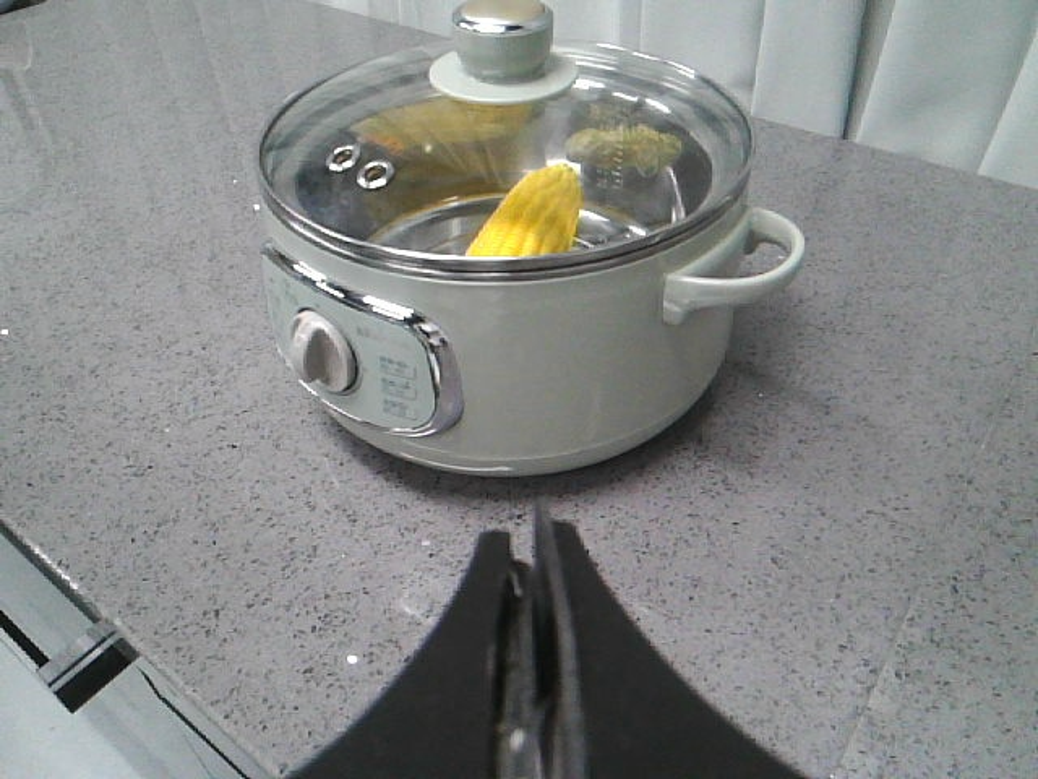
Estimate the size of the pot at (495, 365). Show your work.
Real span ≈ 24.4 cm
Opposite edges: (291, 364), (747, 119)
Span in the image = √((747 − 291)² + (364 − 119)²) = 518 px
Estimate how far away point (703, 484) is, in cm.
40.3
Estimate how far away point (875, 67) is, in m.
0.64
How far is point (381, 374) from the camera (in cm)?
34.4
